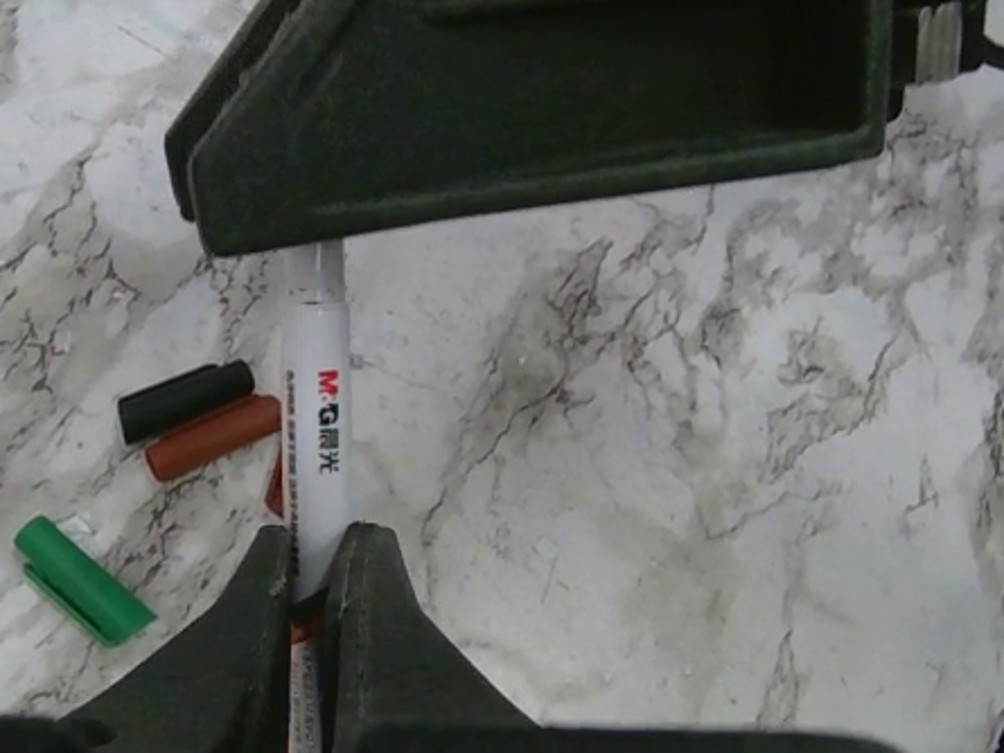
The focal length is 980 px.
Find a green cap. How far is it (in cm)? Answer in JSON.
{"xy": [100, 605], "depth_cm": 25.4}
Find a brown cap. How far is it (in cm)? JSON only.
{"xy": [233, 427], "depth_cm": 28.1}
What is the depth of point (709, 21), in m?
0.117
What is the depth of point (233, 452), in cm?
28.9
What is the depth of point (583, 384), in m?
0.329
